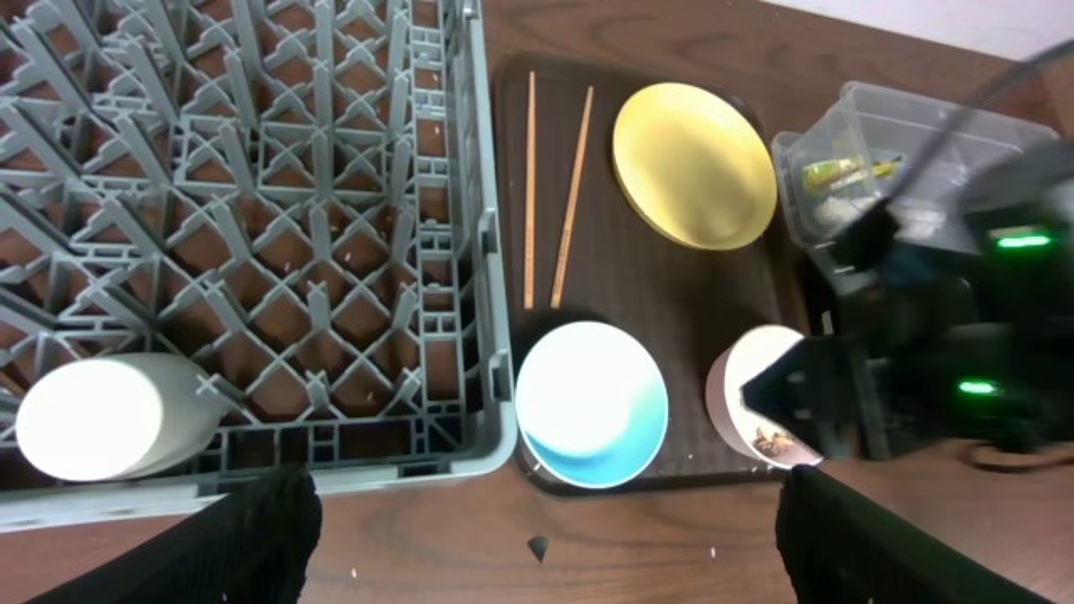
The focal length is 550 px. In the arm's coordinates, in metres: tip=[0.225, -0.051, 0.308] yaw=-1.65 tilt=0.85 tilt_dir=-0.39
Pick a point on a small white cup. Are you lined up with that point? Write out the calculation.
Small white cup: at (109, 416)
Where the gripper would land, going straight down: (390, 495)
Error right in the image ≈ -0.141 m
Error up in the image ≈ 0.034 m
Image right, in the arm's axes = (cos(yaw), sin(yaw)) = (cos(-1.65), sin(-1.65)) = (-0.079, -0.997)
Image up, in the arm's axes = (-sin(yaw), cos(yaw)) = (0.997, -0.079)
Move = error right × image right + error up × image up = -0.141 × (-0.079, -0.997) + 0.034 × (0.997, -0.079) = (0.045, 0.138) m
New position = tip + move = (0.225, -0.051) + (0.045, 0.138) = (0.270, 0.087) m
Distance to move = √(0.045² + 0.138²) = 0.145 m
Lined up (within 0.02 m)? 0.145 ≥ 0.02, so no
